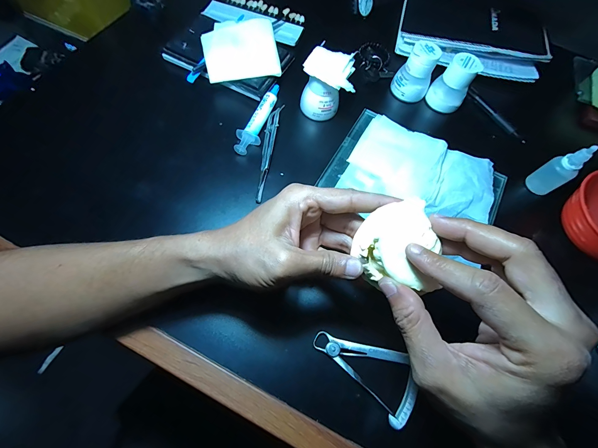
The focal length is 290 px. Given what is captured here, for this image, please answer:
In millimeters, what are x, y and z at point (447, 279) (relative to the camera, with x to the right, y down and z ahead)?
(85, 32, 165)

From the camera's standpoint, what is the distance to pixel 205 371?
25.5 cm

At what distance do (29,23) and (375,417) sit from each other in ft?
2.980

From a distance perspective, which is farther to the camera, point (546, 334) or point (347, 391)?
point (347, 391)

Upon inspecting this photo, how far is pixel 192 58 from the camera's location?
1.270ft

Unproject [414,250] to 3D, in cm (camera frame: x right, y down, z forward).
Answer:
(7.3, 1.7, 18.3)

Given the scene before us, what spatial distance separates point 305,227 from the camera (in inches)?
9.63

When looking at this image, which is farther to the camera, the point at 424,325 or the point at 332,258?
the point at 332,258

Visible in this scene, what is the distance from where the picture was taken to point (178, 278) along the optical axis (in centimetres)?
22.9

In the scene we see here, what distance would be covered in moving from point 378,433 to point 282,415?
8.4 cm

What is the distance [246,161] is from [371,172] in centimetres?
15.1

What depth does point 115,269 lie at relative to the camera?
217 mm

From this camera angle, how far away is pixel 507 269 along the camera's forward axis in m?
0.170

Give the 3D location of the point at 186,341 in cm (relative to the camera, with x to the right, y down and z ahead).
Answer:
(-10.3, 10.7, 26.6)

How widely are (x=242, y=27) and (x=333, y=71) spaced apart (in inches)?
6.35

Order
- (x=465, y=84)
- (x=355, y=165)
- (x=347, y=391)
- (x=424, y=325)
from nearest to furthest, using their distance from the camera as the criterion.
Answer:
(x=424, y=325) < (x=347, y=391) < (x=355, y=165) < (x=465, y=84)

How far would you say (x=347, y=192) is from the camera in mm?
225

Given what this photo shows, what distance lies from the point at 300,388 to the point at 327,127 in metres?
0.334

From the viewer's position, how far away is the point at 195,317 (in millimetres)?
275

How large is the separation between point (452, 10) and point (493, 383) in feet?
1.887

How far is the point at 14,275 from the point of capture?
0.678ft

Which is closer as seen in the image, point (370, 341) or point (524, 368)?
point (524, 368)

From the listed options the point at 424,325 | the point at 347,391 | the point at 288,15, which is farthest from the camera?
the point at 288,15
